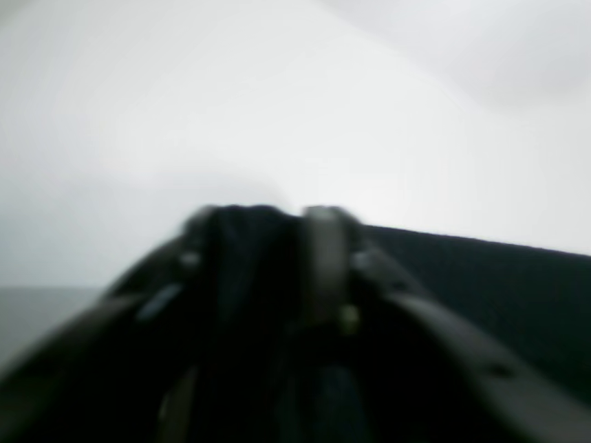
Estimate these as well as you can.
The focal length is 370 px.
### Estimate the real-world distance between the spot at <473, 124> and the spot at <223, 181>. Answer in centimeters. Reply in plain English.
The distance of the spot at <473, 124> from the spot at <223, 181> is about 9.8 centimeters.

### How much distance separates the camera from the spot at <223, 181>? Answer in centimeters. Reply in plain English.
Along the camera's viewing axis, the spot at <223, 181> is 13.5 centimeters out.

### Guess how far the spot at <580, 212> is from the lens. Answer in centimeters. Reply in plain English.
The spot at <580, 212> has a depth from the camera of 14.8 centimeters.

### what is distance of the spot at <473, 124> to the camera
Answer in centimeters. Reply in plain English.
The range from the camera to the spot at <473, 124> is 14.9 centimeters.

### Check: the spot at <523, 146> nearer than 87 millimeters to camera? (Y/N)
N

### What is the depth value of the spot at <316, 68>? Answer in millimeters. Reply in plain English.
From the lens, the spot at <316, 68> is about 145 millimeters away.

